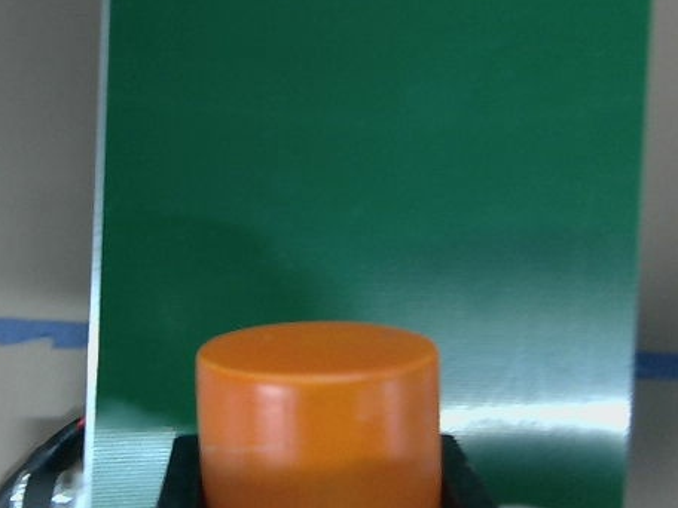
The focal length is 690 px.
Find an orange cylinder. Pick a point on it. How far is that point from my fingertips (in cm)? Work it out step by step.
Where the fingertips would meet: at (311, 474), depth ≈ 16.0 cm
Orange cylinder: at (318, 413), depth ≈ 11.2 cm
Ahead = object depth - fingertip depth = 11.2 - 16.0 = -4.8 cm
Right of the fingertips ≈ -0.3 cm
Down from the fingertips ≈ -2.7 cm
Straight-line distance = √(ahead² + right² + down²) = √((-4.8)² + (-0.3)² + (-2.7)²) = 5.5 cm
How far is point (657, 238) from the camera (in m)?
0.269
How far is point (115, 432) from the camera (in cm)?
18.2
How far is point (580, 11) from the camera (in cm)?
18.9
